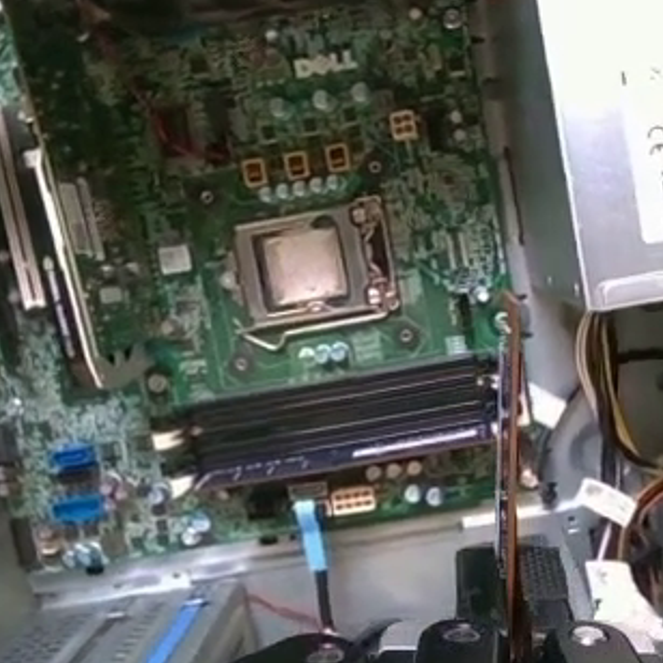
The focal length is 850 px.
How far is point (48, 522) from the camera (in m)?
0.390
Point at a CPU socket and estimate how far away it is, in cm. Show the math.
Position in the image: (313, 267)
Edge pixels: (238, 278), (389, 255)
Apparent size = √((389 - 238)² + (278 - 255)²) = 153 px
Actual size ≈ 6.7 cm
Depth = focal length · actual size / apparent size = 850 · 6.7 / 153 = 37.2 cm
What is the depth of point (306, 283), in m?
0.372
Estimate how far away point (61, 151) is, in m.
0.310
